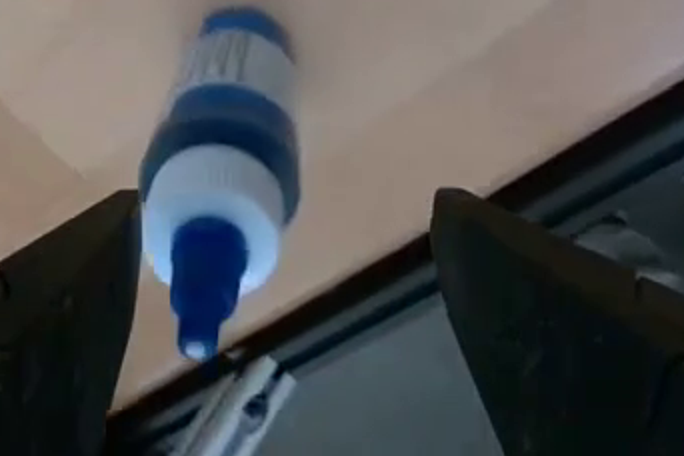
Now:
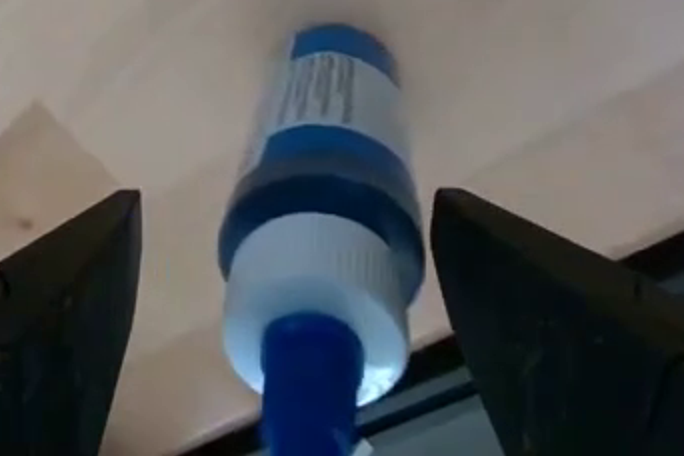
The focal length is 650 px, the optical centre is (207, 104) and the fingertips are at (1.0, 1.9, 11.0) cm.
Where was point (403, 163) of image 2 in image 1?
[291, 119]
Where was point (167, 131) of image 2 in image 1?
[99, 106]
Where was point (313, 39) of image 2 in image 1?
[219, 21]
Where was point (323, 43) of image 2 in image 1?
[228, 23]
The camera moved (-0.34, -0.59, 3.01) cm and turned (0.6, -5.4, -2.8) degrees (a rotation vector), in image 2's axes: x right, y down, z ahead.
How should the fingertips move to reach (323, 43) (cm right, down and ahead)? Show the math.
In image 1: (228, 23)
Lens distortion: small
Corrected for the turn = (228, 23) rotated by (-0.6, 5.4, 2.8) degrees = (293, 32)
Disparity in x = 293 - 323 = -30 px
Pixels from centre = 293 - 207 = 86 px
Depth = (focal length * move right - pixels from centre * move ahead) / disparity = (650 * (-0.34) - 86 * 3.01) / (-30) = (-221 - 258.86) / (-30) = -479.86 / (-30) = 16.0 cm
Right of the camera = (x - centre x) * depth / focal length = (323 - 207) * 16.0 / 650 = 2.9 cm
Down from the camera = (y - centre y) * depth / focal length = (43 - 104) * 16.0 / 650 = -1.5 cm
From the fingertips = (right, down, depth) - fingertips = (2.9, -1.5, 16.0) - (1.0, 1.9, 11.0) = (1.9, -3.4, 5.0) cm
Between the fingers? no
